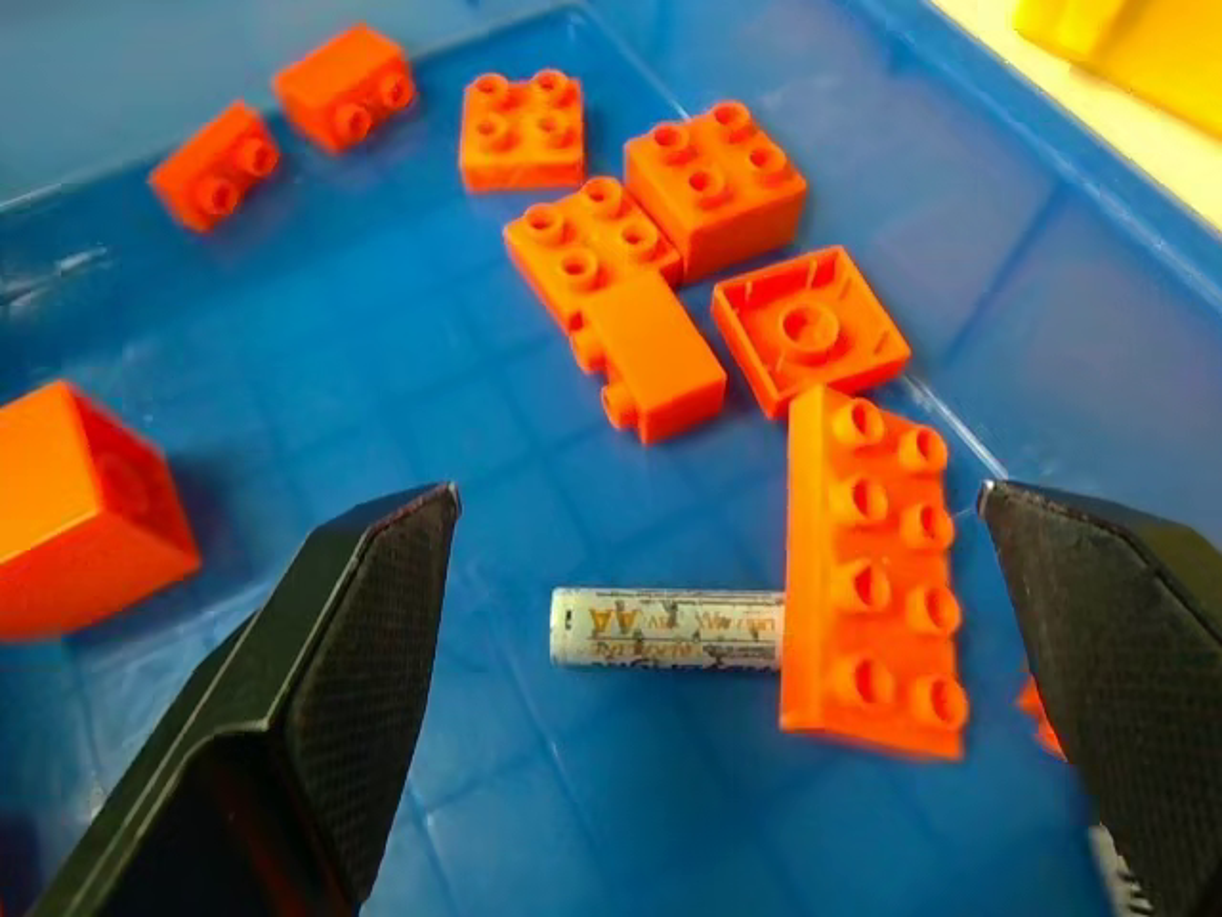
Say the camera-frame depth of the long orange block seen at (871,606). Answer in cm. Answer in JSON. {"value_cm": 12.8}
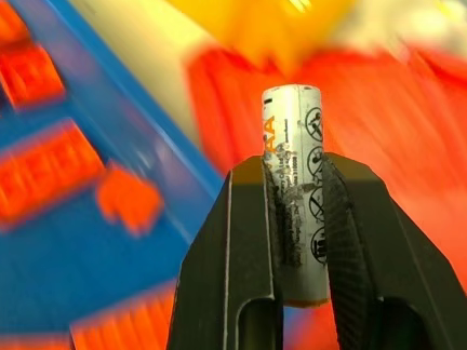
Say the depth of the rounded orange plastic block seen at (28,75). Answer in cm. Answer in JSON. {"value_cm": 25.2}
